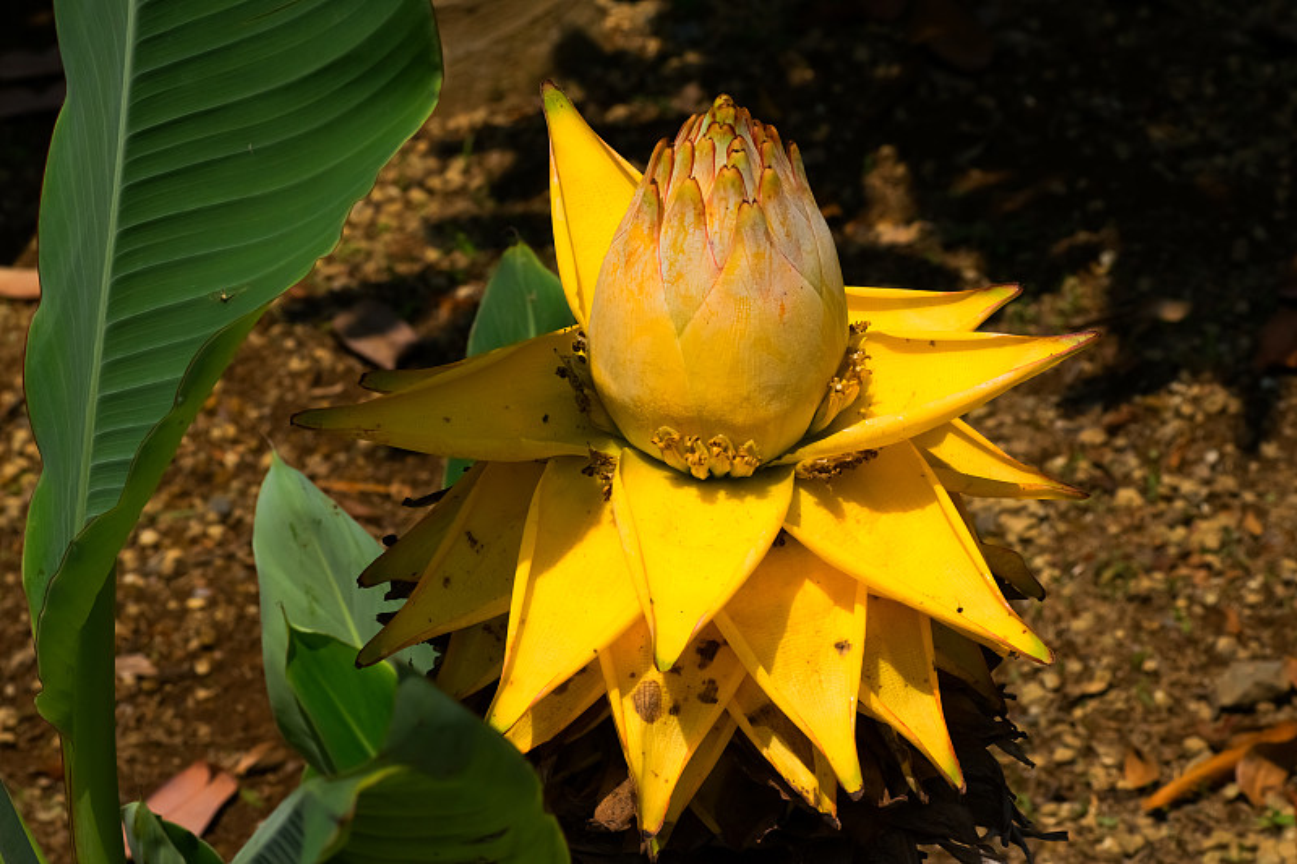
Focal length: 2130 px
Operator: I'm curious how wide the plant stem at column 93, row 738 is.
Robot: 1.5 centimetres
